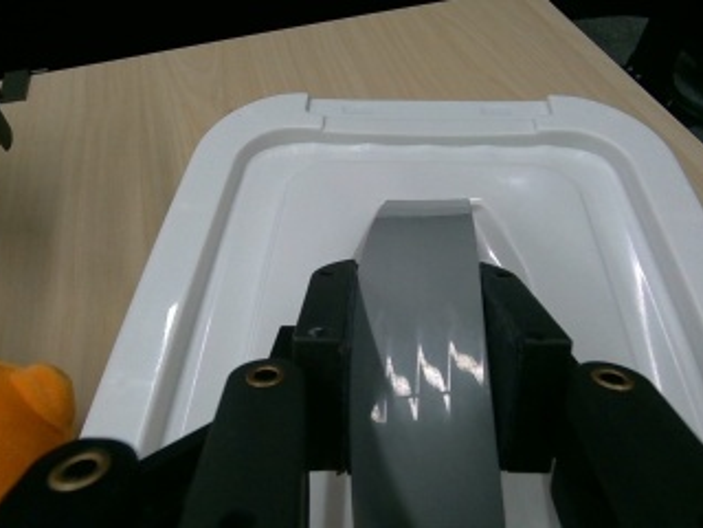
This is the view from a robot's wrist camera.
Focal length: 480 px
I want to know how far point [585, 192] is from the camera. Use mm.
169mm.
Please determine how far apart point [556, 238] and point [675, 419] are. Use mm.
109mm.
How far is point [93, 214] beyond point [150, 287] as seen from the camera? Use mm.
214mm.
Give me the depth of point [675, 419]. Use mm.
59mm.
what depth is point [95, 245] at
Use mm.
320mm.
